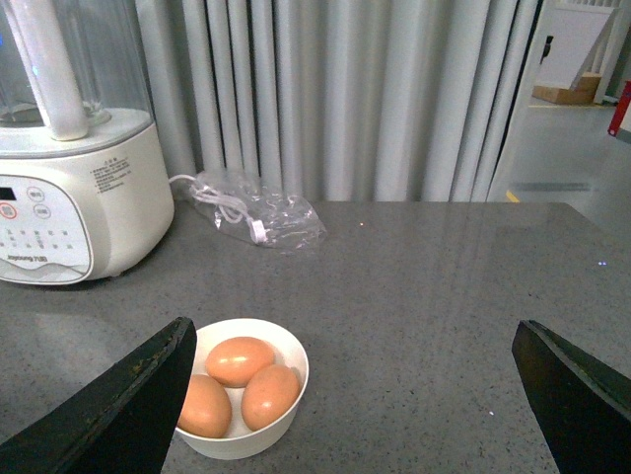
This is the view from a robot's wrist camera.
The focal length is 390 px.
1. In this picture, how far from the camera is the spot at pixel 29,173? No need to be exact.
About 15 inches from the camera.
2. Give the depth of the spot at pixel 229,79 relative to the camera. No need to be exact.
That's 23 inches.
3. Say whether the spot at pixel 126,288 sits closer to the lens than the spot at pixel 501,358 does.
No
4. Guess how far the spot at pixel 110,101 is from the lens. No need to be exact.
The camera is 20 inches from the spot at pixel 110,101.
5. I want to know how far the spot at pixel 124,321 is from the camera. No need to be exact.
Maybe 17 inches.
6. Depth to the spot at pixel 299,333, please. No need to be exact.
Approximately 16 inches.
7. Give me the direct distance from the spot at pixel 229,79 to the spot at pixel 110,101. No need to be exact.
Roughly 7 inches.
